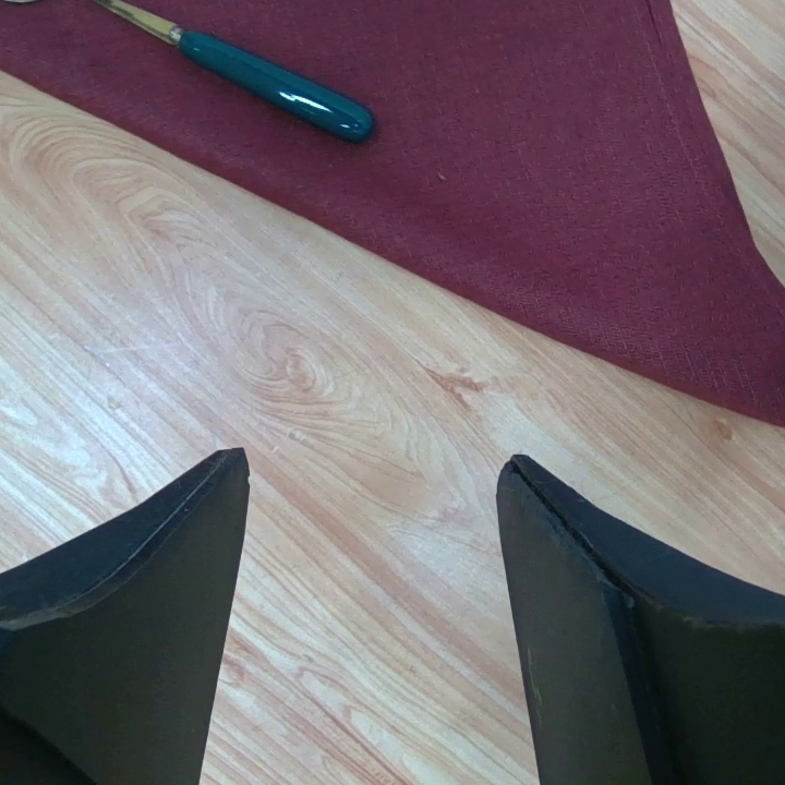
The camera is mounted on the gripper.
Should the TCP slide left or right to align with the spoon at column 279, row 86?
Left.

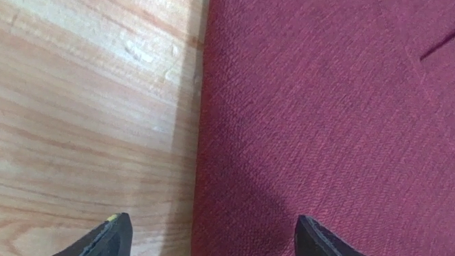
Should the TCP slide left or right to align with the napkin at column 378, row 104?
Right.

